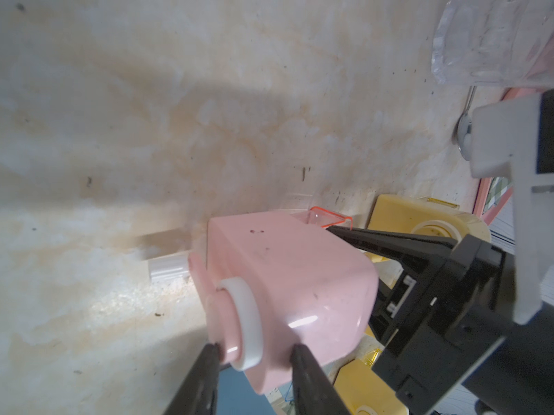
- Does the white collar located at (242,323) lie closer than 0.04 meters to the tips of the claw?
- yep
